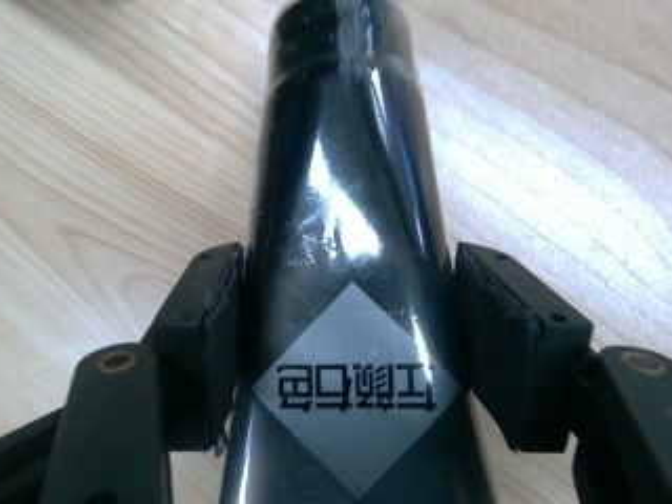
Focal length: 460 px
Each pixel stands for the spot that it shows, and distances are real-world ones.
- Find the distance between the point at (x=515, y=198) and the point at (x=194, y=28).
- Around 0.114 meters.
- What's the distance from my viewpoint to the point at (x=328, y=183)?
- 0.087 meters or so.
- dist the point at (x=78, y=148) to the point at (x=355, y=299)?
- Straight line: 0.125 meters.
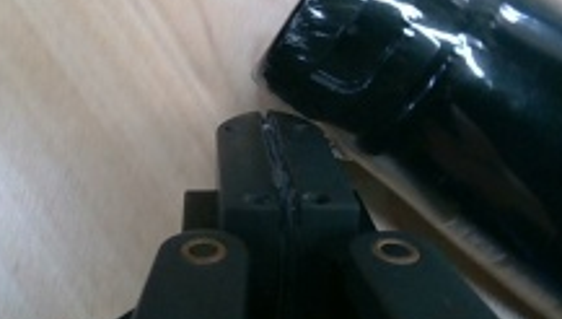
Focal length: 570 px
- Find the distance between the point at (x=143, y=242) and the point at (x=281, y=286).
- Around 0.052 meters.
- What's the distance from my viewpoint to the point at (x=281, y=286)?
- 0.078 meters or so.
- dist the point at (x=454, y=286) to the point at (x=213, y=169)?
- Straight line: 0.064 meters.
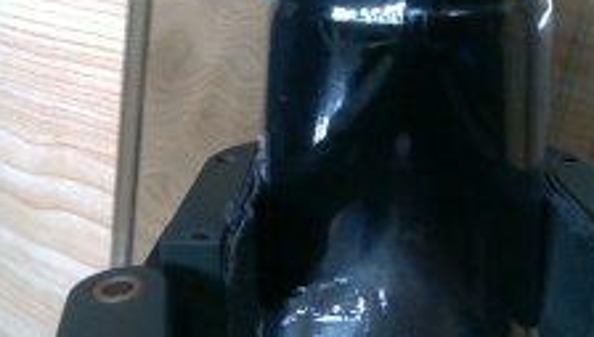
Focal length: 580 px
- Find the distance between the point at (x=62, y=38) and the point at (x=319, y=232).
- Around 0.168 meters.
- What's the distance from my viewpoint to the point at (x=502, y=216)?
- 0.077 meters or so.
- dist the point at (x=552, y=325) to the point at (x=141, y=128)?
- Straight line: 0.151 meters.
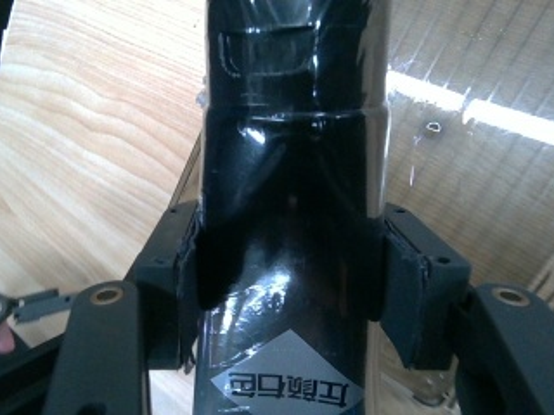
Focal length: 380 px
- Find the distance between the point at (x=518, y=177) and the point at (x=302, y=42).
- Around 0.159 meters.
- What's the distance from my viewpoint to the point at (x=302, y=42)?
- 0.070 meters or so.
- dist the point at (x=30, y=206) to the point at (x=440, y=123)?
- Straight line: 0.318 meters.
